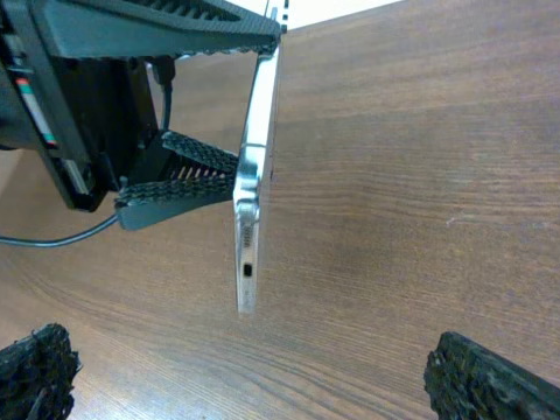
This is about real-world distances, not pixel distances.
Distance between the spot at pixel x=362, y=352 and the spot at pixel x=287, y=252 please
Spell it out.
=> One hundred eleven millimetres.
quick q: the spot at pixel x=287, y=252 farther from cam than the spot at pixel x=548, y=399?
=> Yes.
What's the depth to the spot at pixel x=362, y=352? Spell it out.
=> Two hundred eighty-six millimetres.
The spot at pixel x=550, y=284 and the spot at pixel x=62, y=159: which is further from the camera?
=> The spot at pixel x=550, y=284.
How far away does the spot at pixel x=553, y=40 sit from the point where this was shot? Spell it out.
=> Three hundred eleven millimetres.
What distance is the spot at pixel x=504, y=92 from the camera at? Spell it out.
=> Three hundred thirteen millimetres.
